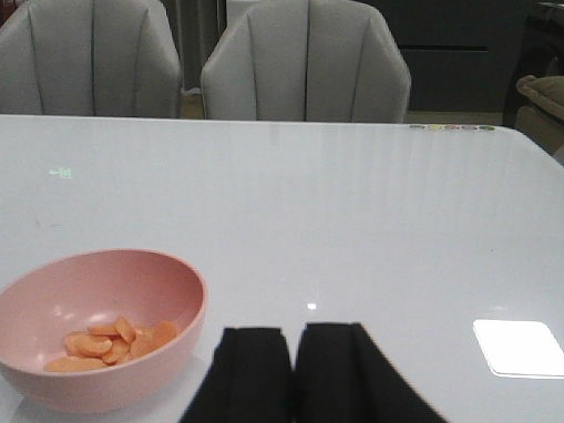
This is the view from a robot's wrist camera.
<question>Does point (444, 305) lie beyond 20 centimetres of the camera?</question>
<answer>yep</answer>
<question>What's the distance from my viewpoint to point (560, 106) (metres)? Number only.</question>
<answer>1.431</answer>
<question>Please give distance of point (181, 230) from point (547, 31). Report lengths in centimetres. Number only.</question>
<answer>180.6</answer>
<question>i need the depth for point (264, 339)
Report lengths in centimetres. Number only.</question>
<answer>10.9</answer>
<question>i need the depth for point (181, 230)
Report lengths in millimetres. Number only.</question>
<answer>557</answer>
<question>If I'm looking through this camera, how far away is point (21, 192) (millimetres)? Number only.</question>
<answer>639</answer>
